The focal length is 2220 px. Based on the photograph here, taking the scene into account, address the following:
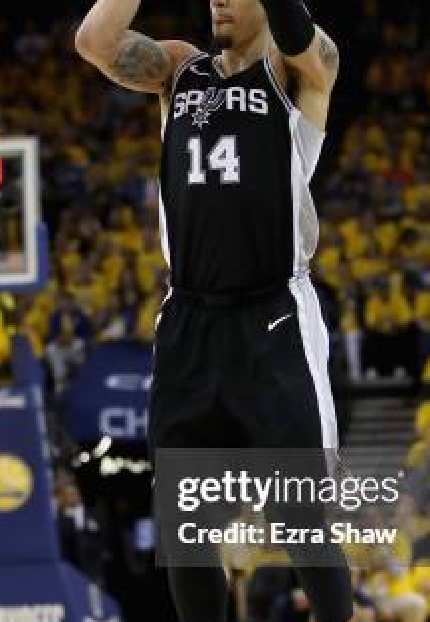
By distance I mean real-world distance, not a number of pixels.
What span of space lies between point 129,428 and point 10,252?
3536 mm

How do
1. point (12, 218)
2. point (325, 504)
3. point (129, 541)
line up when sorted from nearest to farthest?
point (325, 504)
point (12, 218)
point (129, 541)

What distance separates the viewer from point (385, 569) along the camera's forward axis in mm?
16059

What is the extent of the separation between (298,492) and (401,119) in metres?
18.9

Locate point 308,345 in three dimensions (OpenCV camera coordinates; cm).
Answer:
(27, 10, 631)

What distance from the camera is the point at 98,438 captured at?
18.7m

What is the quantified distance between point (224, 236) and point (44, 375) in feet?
44.0

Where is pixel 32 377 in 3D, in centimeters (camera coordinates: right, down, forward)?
(-138, 50, 1681)

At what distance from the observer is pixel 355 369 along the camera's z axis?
20320 millimetres

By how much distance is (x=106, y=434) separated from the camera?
60.9ft

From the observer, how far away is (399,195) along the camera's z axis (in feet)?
74.5

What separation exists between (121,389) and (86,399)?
39 cm

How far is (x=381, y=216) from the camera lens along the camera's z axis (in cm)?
2238

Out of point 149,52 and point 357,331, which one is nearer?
point 149,52

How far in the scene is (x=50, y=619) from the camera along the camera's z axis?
54.0 ft

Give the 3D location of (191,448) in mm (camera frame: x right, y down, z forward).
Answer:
(-68, 392, 6303)

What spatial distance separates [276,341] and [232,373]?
16 centimetres

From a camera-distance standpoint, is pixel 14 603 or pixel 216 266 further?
pixel 14 603

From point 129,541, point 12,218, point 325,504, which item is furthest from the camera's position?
point 129,541

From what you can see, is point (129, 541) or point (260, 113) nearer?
point (260, 113)

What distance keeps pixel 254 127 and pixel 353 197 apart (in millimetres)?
16757

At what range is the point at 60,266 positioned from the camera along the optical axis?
22.1m

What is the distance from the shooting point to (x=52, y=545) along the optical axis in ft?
54.6
